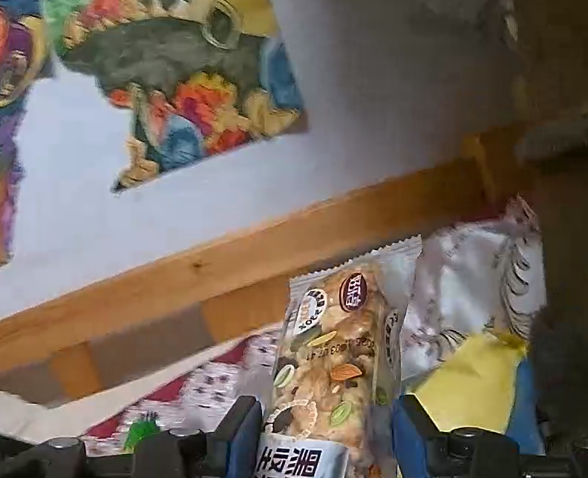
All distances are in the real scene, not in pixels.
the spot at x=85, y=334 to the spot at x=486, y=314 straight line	425 millimetres
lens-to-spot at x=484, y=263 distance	391 millimetres
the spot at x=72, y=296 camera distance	578 millimetres
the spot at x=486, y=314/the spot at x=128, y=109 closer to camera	the spot at x=486, y=314
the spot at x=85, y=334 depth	579 millimetres
